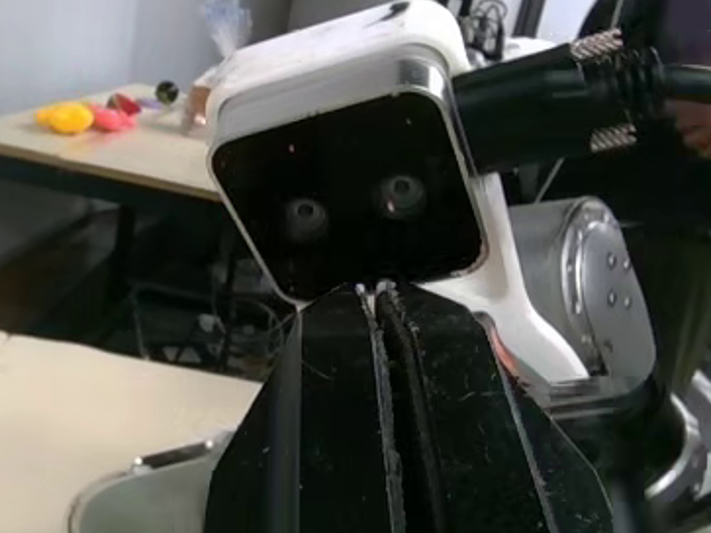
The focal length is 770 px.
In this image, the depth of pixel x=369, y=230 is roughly 13.2 cm.
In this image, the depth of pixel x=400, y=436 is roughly 6.9 cm.
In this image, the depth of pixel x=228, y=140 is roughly 12.7 cm.
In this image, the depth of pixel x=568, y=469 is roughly 6.6 cm.
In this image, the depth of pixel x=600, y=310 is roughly 24.8 cm.
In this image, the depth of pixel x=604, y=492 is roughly 6.5 cm.
